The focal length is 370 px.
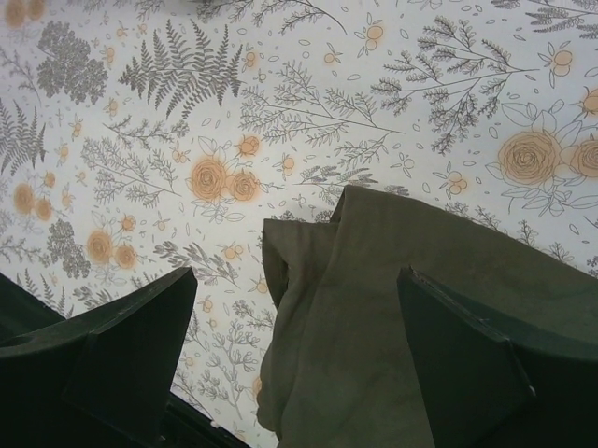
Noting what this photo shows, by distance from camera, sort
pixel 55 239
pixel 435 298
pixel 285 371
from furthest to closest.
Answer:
1. pixel 55 239
2. pixel 285 371
3. pixel 435 298

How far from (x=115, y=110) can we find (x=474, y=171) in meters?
0.38

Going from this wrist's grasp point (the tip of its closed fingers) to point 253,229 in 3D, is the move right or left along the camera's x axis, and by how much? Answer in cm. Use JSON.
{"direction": "left", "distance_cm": 4.3}

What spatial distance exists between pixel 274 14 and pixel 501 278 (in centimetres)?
29.7

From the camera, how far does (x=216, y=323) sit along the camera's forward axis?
37.6 centimetres

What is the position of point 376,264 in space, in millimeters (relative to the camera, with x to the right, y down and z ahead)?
(58, 27, 276)

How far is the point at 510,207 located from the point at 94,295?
1.466 ft

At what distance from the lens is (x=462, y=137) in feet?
0.93

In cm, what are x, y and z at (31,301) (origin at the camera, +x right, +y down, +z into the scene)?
(-35.5, 9.8, 48.0)

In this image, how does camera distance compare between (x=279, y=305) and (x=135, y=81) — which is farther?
(x=135, y=81)

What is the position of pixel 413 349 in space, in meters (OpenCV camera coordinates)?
(0.040, 0.043, 0.129)

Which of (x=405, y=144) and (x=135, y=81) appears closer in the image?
(x=405, y=144)

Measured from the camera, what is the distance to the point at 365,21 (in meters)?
0.31

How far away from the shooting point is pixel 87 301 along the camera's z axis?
1.452ft

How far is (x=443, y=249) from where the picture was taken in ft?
0.88

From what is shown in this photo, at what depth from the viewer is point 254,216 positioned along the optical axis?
35.3 centimetres

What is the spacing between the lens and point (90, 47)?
1.380 ft

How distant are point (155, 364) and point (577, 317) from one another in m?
0.26

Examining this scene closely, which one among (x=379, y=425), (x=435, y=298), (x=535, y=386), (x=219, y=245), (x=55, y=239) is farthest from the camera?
(x=55, y=239)

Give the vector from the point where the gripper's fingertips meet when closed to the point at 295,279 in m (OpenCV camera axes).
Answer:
(-0.001, 0.021, 0.138)

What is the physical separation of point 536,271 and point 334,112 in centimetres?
20.0

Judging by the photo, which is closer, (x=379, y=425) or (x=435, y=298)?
(x=435, y=298)

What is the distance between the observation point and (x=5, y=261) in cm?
49.7

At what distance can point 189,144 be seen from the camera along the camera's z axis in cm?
37.7

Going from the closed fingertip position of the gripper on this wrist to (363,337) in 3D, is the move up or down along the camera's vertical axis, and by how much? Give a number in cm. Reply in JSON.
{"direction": "down", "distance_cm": 6.5}

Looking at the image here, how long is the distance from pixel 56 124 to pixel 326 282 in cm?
39.7

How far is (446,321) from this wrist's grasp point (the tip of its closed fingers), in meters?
0.06
